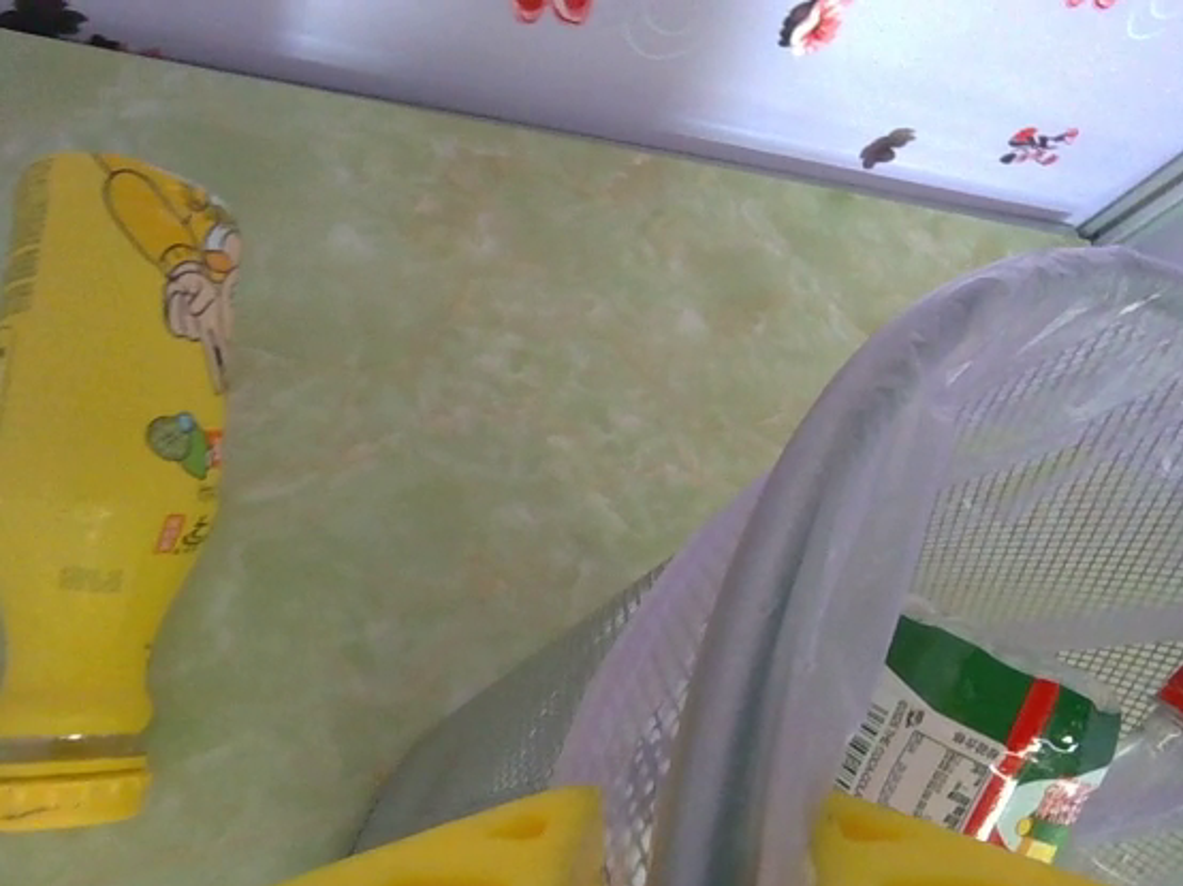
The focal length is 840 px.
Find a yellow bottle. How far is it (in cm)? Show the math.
Location: (124, 255)
Edge pixels: (69, 825), (131, 161)
Size in the image = sqrt((131 - 69)**2 + (825 - 161)**2) = 667 px
Real size ~ 20.5 cm
Distance = focal length * real size / size in the image = 840 * 20.5 / 667 = 25.8 cm
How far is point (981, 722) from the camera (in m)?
0.184
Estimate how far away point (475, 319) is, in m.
0.406
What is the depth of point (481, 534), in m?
0.371
